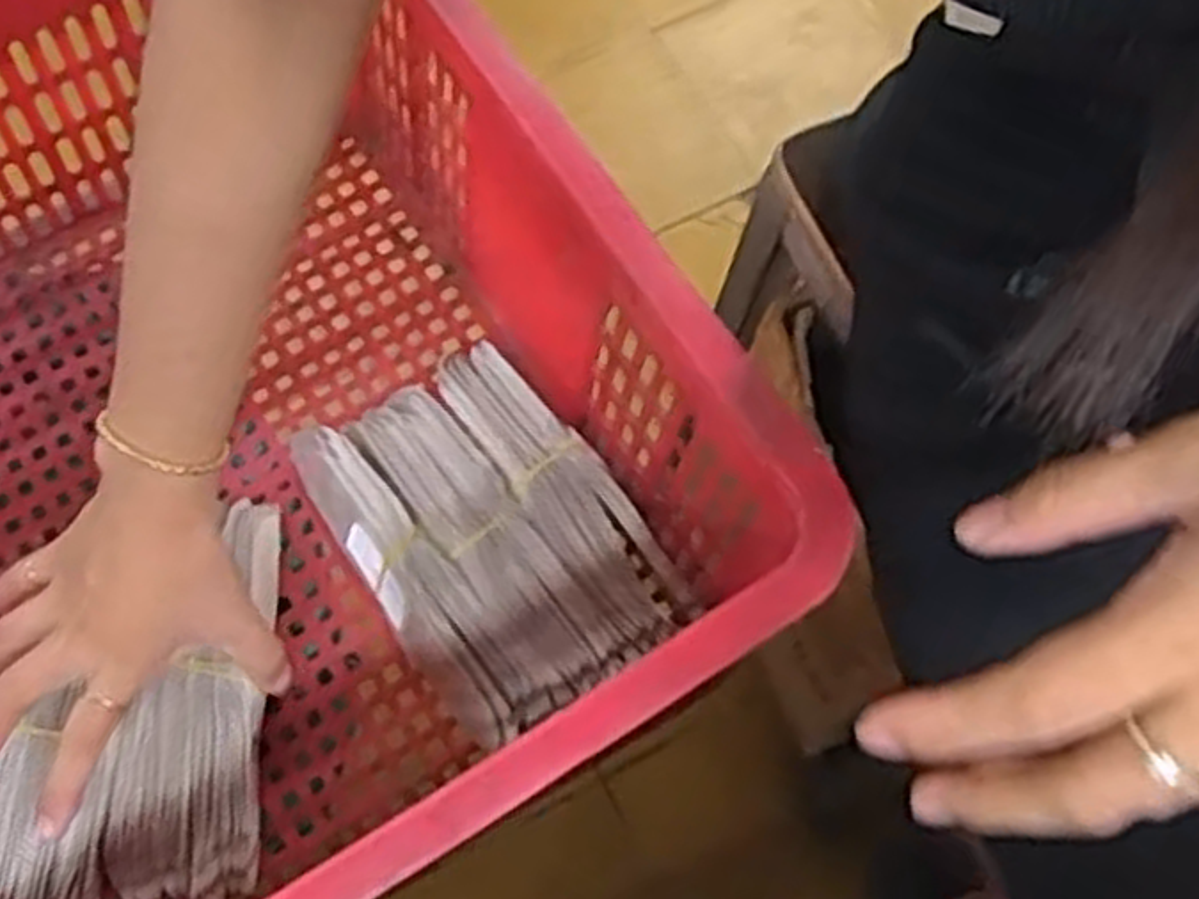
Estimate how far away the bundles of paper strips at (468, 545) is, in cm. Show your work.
Opposite edges: (397, 391), (591, 689)
Physical size ≈ 17.5 cm
Size in pixels = √((591 - 397)² + (689 - 391)²) = 356 px
Focal length ≈ 1260 px
Depth = focal length · physical size / size in pixels = 1260 · 17.5 / 356 = 61.9 cm
